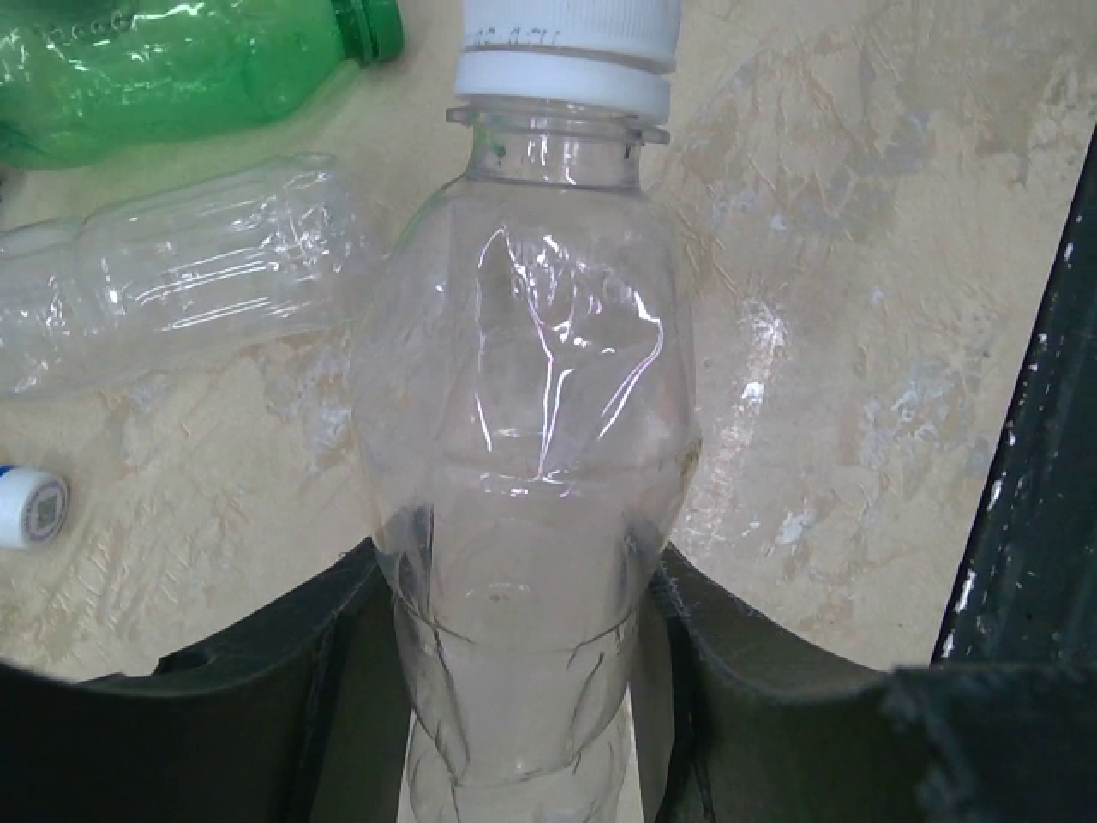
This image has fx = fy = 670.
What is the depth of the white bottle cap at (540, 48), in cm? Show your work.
Physical size ≈ 2.8 cm
Edge pixels: (466, 40), (674, 63)
Size in pixels = sqrt((674 - 466)^2 + (63 - 40)^2) = 209 px
Depth = focal length * physical size / size in pixels = 670 * 2.8 / 209 = 9.0 cm
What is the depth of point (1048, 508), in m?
0.278
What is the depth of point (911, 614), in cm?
27.4
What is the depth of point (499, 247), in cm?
8.6
